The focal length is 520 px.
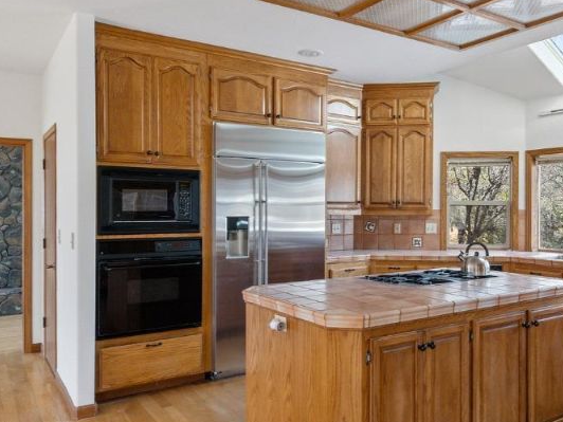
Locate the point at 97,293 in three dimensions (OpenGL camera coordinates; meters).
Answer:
(-1.17, -0.54, -3.60)

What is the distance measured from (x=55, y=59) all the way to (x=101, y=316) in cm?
204

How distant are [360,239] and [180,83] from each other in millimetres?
2490

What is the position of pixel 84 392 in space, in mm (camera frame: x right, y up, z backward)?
(-1198, -1139, -3427)

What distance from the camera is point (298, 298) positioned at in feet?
7.73

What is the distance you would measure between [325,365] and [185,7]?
7.61ft

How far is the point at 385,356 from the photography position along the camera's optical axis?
2.06 meters

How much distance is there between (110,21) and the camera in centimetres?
357

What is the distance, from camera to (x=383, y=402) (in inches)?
81.2

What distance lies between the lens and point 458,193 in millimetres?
5134

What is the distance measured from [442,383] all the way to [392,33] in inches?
93.8

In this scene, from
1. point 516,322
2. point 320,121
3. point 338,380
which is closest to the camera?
point 338,380

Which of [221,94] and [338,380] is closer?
[338,380]

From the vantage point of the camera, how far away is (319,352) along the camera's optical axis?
213 centimetres

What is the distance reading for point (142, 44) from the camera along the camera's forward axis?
375 centimetres

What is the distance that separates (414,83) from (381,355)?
3620 millimetres

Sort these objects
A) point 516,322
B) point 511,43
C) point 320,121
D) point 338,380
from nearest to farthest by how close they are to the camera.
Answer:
point 338,380 → point 516,322 → point 511,43 → point 320,121

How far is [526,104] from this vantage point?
492cm

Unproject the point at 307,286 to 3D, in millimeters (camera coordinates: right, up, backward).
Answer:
(159, -399, -2756)

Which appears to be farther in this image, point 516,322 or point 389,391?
point 516,322

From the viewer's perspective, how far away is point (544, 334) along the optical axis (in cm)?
259

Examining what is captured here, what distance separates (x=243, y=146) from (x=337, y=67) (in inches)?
45.6
